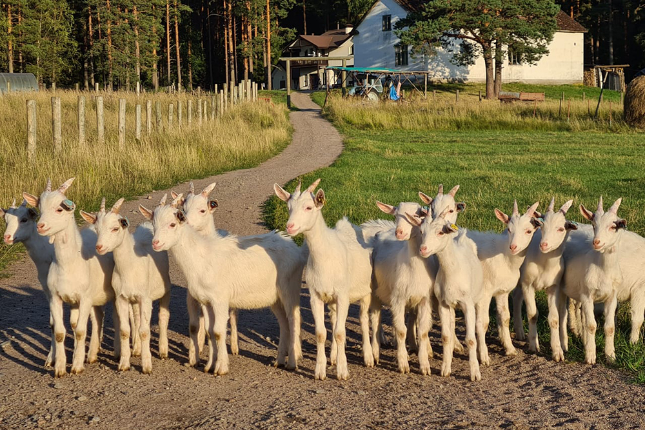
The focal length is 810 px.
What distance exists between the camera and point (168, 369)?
710 centimetres

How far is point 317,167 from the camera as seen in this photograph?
21.4 meters

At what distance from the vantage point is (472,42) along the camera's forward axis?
204 feet

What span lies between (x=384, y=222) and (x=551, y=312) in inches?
83.8

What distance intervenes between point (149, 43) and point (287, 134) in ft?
131

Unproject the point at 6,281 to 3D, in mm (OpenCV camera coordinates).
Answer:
(-3959, 831, 10078)

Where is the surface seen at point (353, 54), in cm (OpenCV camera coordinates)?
(291, -1527, 7656)

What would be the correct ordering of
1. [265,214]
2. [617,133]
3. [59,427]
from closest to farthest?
[59,427] < [265,214] < [617,133]

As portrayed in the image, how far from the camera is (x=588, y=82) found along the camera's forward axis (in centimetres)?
7050

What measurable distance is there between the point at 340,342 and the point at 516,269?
1838 millimetres

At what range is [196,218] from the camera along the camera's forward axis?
7.55 m

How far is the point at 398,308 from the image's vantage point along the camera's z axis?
7.09m

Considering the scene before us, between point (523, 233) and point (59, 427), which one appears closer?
point (59, 427)

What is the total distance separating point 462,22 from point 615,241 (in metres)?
45.1

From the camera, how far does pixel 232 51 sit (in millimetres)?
76438

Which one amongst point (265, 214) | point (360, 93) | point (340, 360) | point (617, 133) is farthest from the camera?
point (360, 93)

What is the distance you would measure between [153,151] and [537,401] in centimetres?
1489

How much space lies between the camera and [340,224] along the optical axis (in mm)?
7988

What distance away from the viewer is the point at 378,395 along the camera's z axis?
6367 mm

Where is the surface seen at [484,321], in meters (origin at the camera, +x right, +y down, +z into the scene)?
(1.48, 0.97, 7.36)

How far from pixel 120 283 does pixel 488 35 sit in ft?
156

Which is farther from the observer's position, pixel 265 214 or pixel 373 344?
pixel 265 214

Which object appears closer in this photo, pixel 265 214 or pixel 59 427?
pixel 59 427
